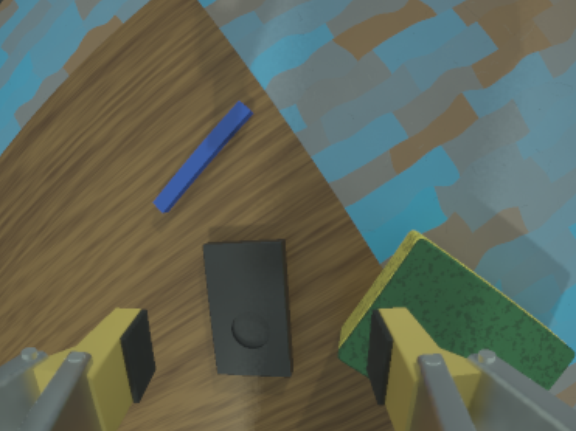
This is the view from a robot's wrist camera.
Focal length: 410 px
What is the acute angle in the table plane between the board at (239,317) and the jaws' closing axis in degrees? 87
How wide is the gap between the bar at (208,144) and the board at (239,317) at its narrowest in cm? 3
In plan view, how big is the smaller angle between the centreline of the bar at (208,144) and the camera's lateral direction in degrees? 46
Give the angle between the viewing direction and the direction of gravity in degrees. 11
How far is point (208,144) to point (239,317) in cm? 9
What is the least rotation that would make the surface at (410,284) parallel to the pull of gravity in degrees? 90
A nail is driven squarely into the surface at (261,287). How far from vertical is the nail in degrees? 0
